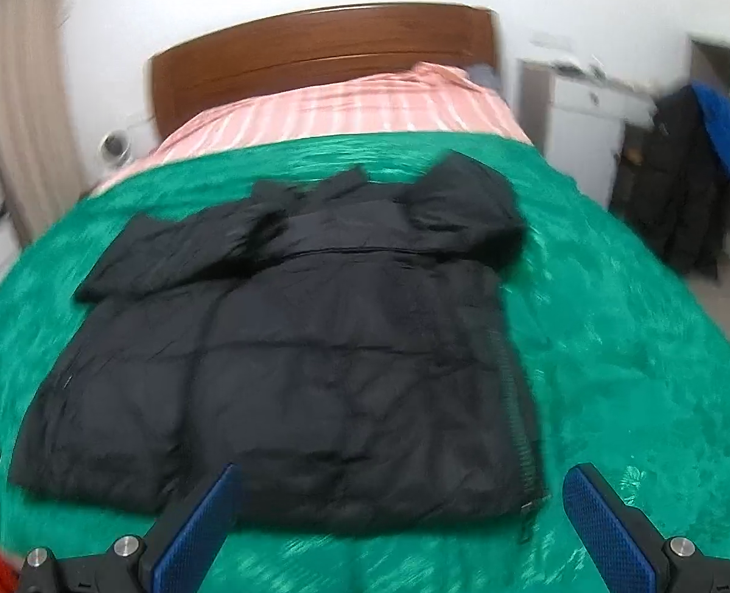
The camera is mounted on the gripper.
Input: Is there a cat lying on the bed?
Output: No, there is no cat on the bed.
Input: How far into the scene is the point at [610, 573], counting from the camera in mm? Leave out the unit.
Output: 56
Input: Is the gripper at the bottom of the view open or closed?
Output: The gripper is open, with its two jaws apart.
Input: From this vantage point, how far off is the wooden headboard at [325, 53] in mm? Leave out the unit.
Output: 1663
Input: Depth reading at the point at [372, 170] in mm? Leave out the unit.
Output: 804
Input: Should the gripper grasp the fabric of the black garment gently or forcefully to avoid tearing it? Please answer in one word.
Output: Gently
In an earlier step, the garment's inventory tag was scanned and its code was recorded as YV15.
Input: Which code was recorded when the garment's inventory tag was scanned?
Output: The recorded inventory code was YV15.
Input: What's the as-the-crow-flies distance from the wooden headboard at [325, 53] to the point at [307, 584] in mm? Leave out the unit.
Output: 2078
